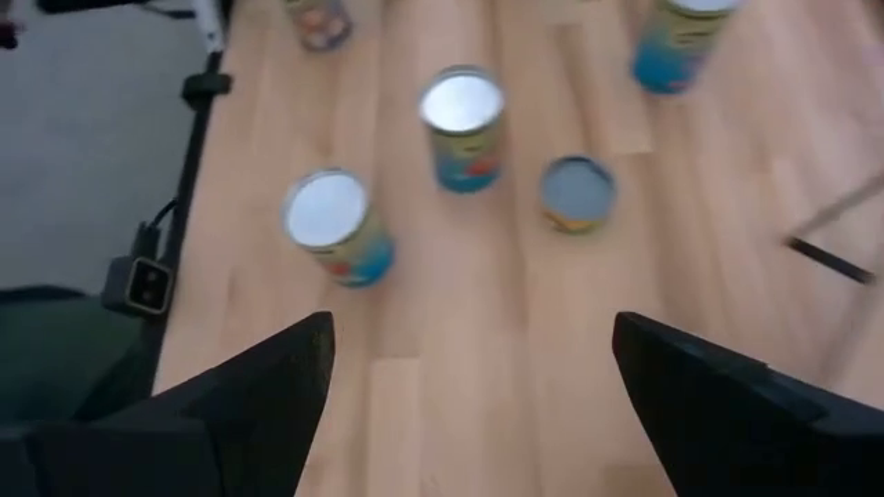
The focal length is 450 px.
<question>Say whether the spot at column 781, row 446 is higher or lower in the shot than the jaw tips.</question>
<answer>The spot at column 781, row 446 is lower in the shot.</answer>
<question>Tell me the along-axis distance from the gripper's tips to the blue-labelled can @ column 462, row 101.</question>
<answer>Approximately 284 millimetres.</answer>
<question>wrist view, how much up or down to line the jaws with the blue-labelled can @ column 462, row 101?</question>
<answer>Just 42 millimetres up.</answer>
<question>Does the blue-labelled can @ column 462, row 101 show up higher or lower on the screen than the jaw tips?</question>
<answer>The blue-labelled can @ column 462, row 101 is higher in the picture.</answer>
